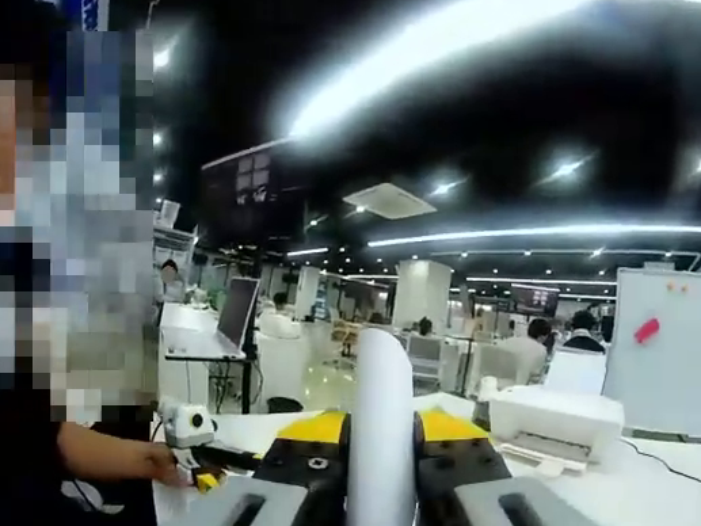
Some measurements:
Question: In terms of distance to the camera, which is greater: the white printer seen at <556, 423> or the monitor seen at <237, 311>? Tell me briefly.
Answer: the monitor

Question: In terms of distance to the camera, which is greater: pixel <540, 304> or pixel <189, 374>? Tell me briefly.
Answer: pixel <540, 304>

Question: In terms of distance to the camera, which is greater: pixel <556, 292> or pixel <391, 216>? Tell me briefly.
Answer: pixel <391, 216>

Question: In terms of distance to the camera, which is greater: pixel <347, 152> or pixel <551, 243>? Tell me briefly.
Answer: pixel <551, 243>

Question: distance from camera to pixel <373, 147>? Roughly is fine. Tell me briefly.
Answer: Its depth is about 2.9 m.

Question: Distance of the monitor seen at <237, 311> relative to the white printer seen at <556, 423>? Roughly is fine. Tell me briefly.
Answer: approx 1.1 m

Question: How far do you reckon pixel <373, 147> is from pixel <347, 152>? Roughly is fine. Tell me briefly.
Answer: Roughly 0.3 m in a straight line.

